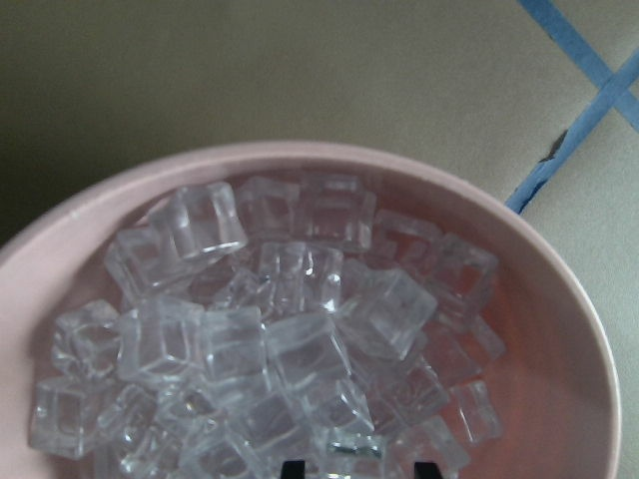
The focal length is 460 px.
point 29,192 z-depth: 192 millimetres.
direct distance point 224,103–the ice cubes seen at 279,340: 103 millimetres.
viewer distance to point 361,35: 197 millimetres.
closest between point 298,112 and the ice cubes seen at 279,340: The ice cubes seen at 279,340.
more remote of point 384,96 and point 398,394: Point 384,96.
nearer the camera, point 224,103 or point 283,426: Point 283,426.
line length point 361,35 to point 298,112: 42 millimetres.
